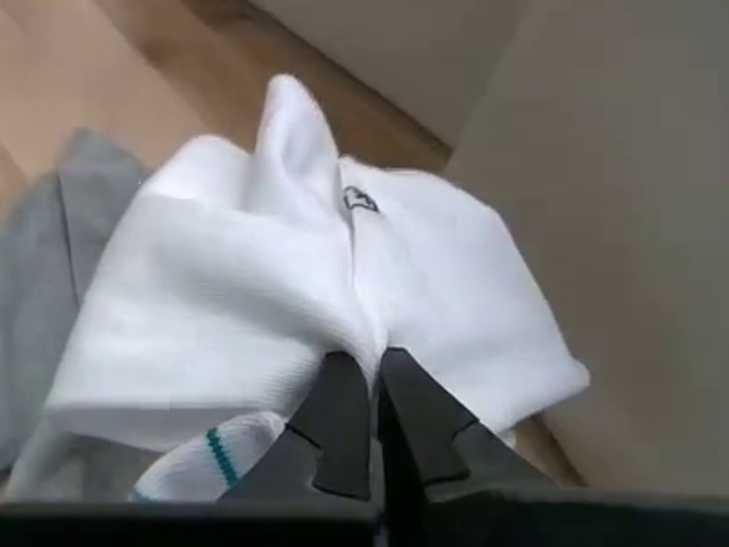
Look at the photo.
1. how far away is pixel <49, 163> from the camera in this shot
25.2 cm
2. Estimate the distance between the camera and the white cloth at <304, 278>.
10.9 cm
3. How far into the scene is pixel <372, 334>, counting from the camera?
10.9 cm
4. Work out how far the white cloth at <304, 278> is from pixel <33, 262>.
15.7 cm
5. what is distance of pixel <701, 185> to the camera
15.4 cm
